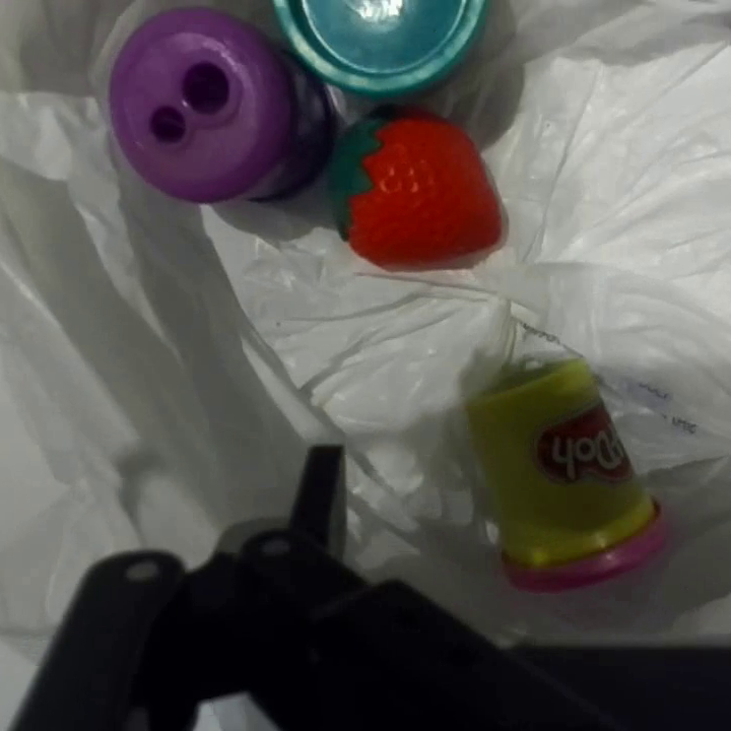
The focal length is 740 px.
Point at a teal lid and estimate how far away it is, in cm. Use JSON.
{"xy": [384, 47], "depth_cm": 17.1}
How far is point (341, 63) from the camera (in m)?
0.171
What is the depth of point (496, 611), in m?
0.244
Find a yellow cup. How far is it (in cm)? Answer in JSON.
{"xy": [573, 504], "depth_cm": 21.5}
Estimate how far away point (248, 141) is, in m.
0.174
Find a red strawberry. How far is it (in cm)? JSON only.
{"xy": [419, 219], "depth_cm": 19.2}
